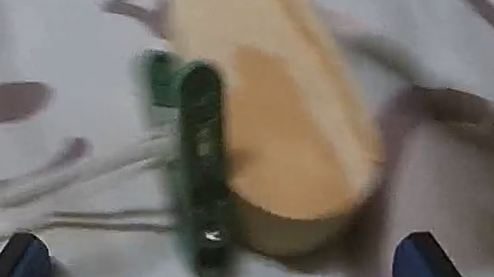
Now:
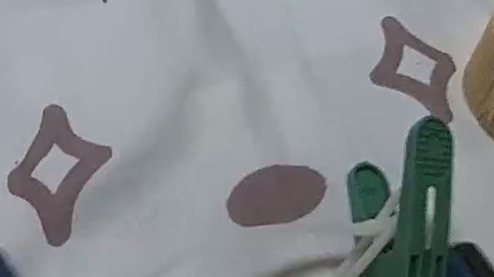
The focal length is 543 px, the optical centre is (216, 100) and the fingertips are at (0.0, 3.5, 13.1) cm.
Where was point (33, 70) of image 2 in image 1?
out of view
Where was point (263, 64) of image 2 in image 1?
[14, 9]
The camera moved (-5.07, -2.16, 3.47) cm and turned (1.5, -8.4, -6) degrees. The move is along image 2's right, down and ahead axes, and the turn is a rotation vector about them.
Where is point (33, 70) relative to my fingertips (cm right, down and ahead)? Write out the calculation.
Match in image 1: out of view, so can't triangulate
Depth ≈ 14.2 cm
Right of the camera ≈ -5.0 cm
Down from the camera ≈ -0.8 cm
Offset = (right, down, depth) - fingertips = (-5.0, -0.8, 14.2) - (0.0, 3.5, 13.1) = (-5.0, -4.3, 1.1) cm
Between the fingers? no
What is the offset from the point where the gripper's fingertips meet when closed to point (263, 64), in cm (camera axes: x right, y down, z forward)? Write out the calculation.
Match in image 1: (14, 9)
Lens distortion: too large to triangulate
Depth ≈ 14.4 cm
Right of the camera = (x - centre x) * depth / focal length = (263 - 216) * 14.4 / 543 = 1.2 cm
Down from the camera = (y - centre y) * depth / focal length = (64 - 100) * 14.4 / 543 = -1.0 cm
Offset = (right, down, depth) - fingertips = (1.2, -1.0, 14.4) - (0.0, 3.5, 13.1) = (1.2, -4.5, 1.3) cm
Between the fingers? no
